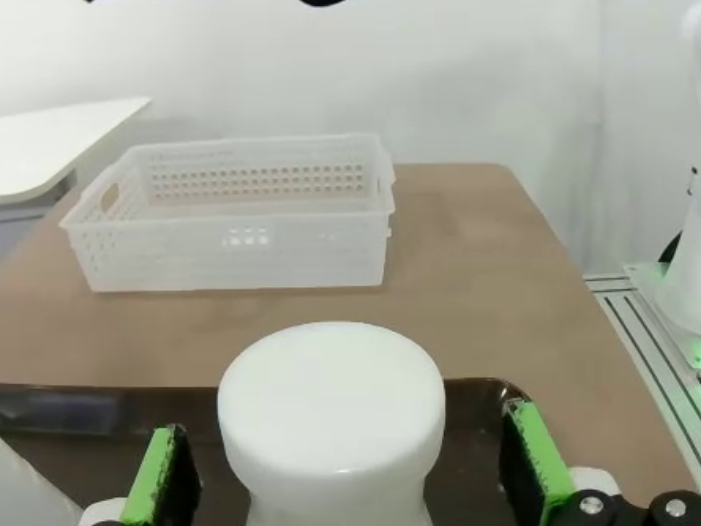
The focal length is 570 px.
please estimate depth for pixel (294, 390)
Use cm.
11.7 cm
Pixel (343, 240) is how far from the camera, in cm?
45.3 cm
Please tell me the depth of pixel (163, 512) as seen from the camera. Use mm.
103 mm
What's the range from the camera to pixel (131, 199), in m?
0.591 m
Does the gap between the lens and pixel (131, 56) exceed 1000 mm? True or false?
true
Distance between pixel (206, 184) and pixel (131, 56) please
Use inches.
36.1 in
